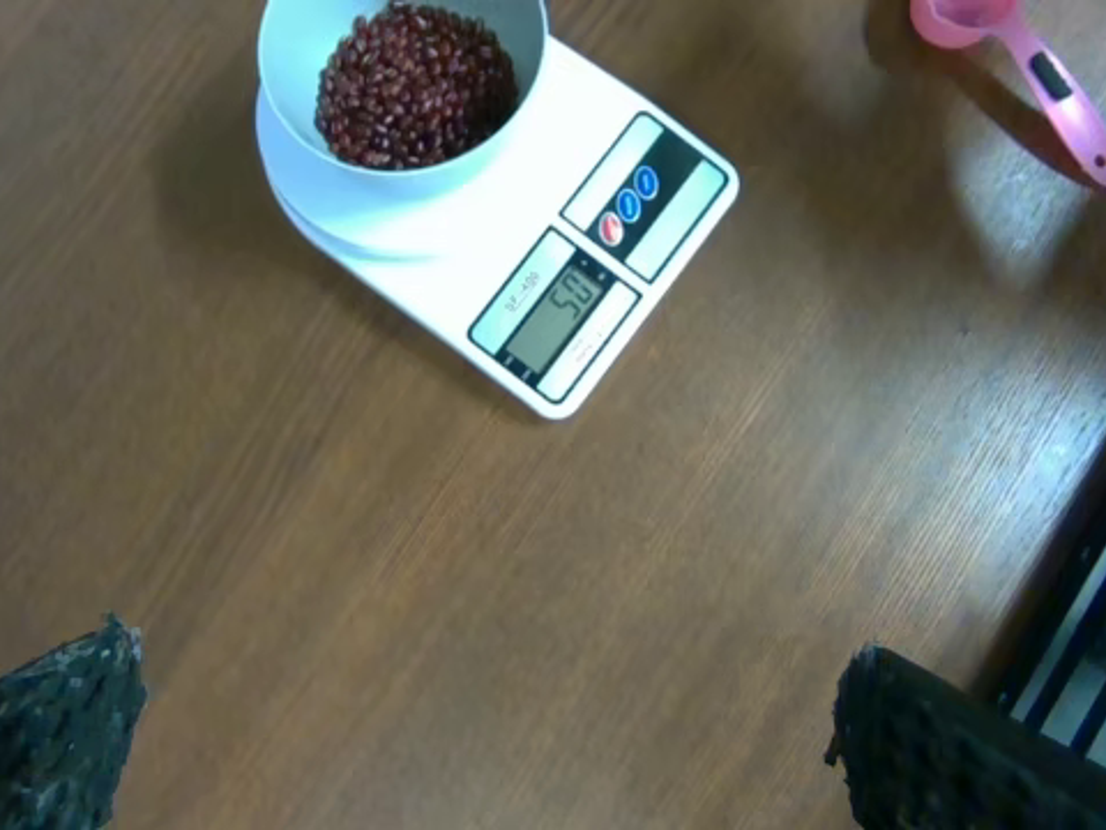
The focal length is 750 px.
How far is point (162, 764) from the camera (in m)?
0.349
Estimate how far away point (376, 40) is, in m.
0.347
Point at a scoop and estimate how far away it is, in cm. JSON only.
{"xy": [1061, 95], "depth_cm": 35.4}
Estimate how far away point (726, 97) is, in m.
0.385
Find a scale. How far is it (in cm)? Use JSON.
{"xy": [528, 261], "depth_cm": 35.4}
